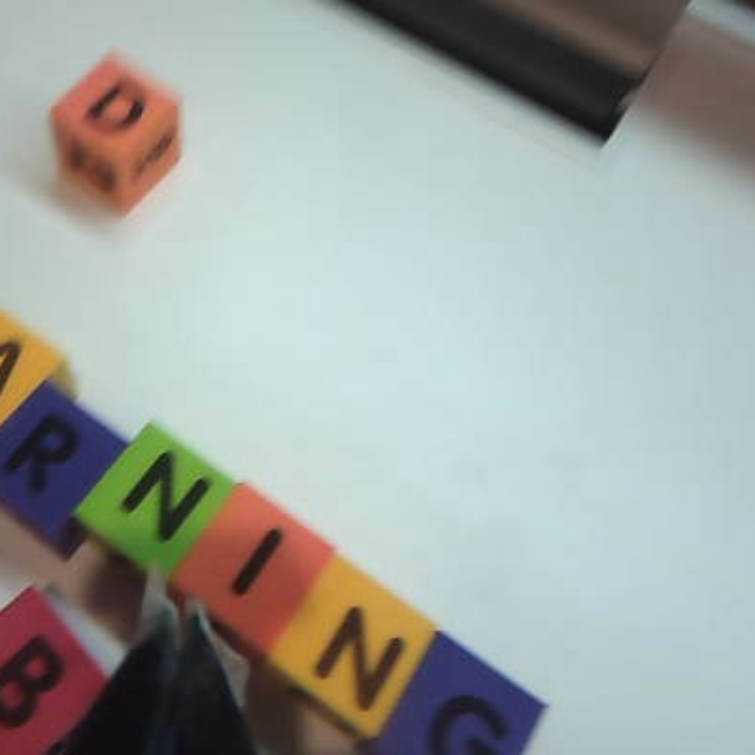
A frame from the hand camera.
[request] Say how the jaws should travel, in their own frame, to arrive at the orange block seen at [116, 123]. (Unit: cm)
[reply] Measured from the fingertips in gripper coordinates, the orange block seen at [116, 123] lies 7cm to the left, 8cm down and 37cm forward.
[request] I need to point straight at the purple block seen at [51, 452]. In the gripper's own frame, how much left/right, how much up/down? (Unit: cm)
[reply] To line the gripper up with the purple block seen at [51, 452] in its own frame, it should move 9cm to the left and 17cm down.
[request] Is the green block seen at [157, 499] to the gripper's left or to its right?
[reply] That's left.
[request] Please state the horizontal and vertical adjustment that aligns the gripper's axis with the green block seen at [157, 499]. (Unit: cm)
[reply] The in-plane displacement from the gripper axis to the green block seen at [157, 499] amounts to 4cm to the left and 18cm down.
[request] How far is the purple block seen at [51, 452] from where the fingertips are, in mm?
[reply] 290mm from the fingertips.
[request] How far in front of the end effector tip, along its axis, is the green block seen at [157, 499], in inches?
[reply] Approximately 8in.
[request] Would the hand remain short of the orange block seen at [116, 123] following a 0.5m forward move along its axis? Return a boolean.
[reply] false
